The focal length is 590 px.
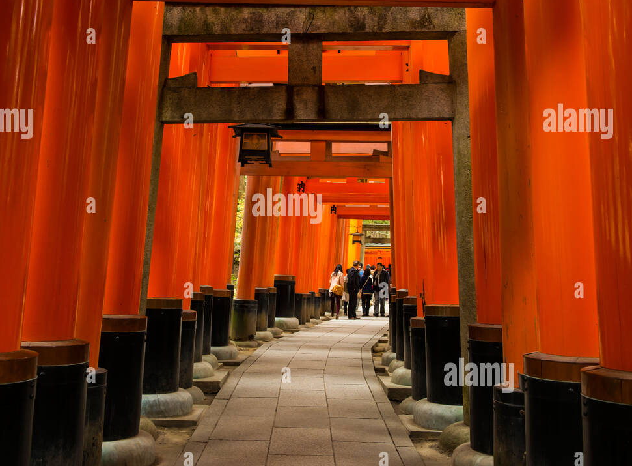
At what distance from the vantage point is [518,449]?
351cm

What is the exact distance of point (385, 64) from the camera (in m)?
9.24

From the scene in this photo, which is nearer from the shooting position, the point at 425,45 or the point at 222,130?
the point at 425,45

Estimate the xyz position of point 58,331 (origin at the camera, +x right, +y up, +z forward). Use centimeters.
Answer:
(-147, -56, 327)

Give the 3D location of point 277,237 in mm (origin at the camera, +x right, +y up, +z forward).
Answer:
(-1105, -131, 16731)

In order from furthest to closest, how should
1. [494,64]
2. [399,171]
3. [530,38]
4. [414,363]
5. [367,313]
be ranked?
[367,313]
[399,171]
[414,363]
[494,64]
[530,38]

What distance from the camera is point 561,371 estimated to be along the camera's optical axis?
2789 mm

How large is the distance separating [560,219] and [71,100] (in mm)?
2734

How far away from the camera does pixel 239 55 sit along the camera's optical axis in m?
9.82

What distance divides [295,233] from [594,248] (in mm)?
16249

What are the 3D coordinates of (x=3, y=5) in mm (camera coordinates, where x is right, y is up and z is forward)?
(-1365, 992, 2505)

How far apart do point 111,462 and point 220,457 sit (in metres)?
0.80

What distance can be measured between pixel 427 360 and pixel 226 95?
10.9ft

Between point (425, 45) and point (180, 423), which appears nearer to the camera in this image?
point (180, 423)

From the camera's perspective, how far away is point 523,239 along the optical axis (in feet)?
12.2

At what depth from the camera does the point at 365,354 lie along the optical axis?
428 inches

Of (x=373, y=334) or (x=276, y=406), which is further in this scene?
(x=373, y=334)

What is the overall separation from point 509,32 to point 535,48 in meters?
0.76

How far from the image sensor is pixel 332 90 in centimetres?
585

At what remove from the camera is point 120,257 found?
472cm

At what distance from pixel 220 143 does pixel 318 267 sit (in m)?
13.1

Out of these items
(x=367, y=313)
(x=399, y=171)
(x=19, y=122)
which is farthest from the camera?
(x=367, y=313)

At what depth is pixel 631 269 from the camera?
2.18 metres
